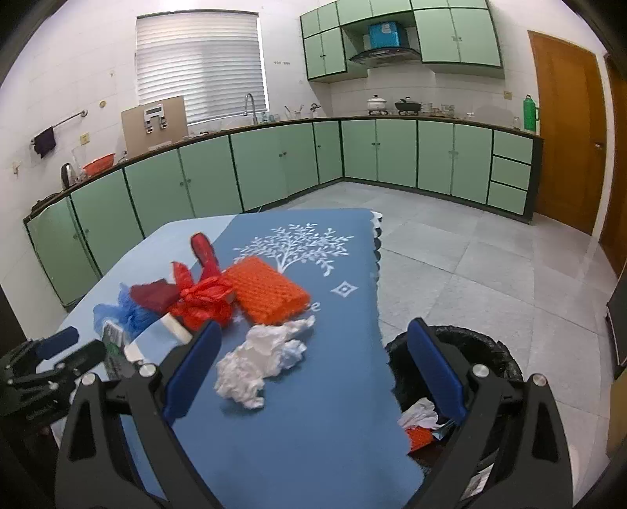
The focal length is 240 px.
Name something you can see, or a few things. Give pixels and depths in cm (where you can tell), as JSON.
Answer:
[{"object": "black-lined trash bin", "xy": [472, 359]}, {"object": "wooden door", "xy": [568, 129]}, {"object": "tiled floor", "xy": [490, 266], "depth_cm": 107.4}, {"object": "white tissue", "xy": [259, 360], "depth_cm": 19.2}]

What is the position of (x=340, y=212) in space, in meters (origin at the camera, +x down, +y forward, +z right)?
(-0.098, 0.529, 0.057)

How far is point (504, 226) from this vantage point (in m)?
1.434

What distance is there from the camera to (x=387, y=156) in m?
2.217

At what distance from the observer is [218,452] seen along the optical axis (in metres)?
0.134

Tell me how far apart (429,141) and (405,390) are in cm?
208.4

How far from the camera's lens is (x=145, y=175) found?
4.211ft

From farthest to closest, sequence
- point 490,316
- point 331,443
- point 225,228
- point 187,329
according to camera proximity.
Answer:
point 490,316, point 225,228, point 187,329, point 331,443

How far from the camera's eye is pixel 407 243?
138.2 cm

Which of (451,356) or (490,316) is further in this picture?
(490,316)

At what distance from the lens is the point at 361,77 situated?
2.372m

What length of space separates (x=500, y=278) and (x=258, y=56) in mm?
2995

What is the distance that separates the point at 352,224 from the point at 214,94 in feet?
7.578

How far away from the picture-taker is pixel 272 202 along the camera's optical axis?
7.055ft

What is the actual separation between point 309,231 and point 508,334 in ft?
2.948

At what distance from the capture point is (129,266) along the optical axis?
0.414m

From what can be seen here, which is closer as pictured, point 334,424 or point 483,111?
point 334,424

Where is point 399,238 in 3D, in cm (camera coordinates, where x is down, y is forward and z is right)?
(-11.2, 144.3, 53.4)
